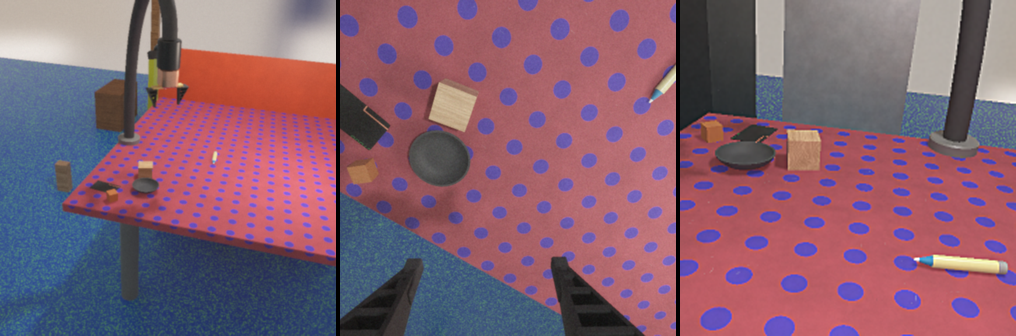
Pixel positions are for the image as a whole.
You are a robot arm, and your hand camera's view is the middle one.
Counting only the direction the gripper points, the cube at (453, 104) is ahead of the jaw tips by 0.217 m.
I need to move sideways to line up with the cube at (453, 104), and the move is 0.049 m left.
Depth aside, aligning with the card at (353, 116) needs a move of 0.199 m left and 0.012 m up.
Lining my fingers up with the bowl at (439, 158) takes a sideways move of 0.083 m left.
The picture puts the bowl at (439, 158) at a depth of 0.399 m.
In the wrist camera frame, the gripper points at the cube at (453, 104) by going up.
